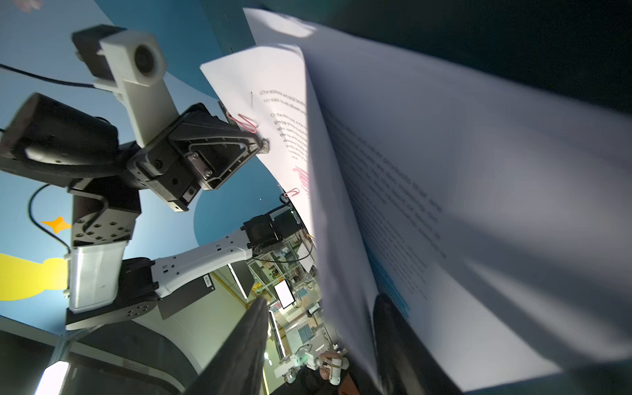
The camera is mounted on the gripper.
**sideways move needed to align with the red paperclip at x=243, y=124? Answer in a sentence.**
The side offset from the fingertips to the red paperclip at x=243, y=124 works out to 7.3 cm to the left.

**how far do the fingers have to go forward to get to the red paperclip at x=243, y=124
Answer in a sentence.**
Along the gripper's pointing direction, the red paperclip at x=243, y=124 lies ahead of the fingertips by 15.4 cm.

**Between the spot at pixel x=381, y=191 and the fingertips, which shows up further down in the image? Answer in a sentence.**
The fingertips are further down in the image.

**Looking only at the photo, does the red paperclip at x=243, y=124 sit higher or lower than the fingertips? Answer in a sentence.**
The red paperclip at x=243, y=124 is higher in the photo.

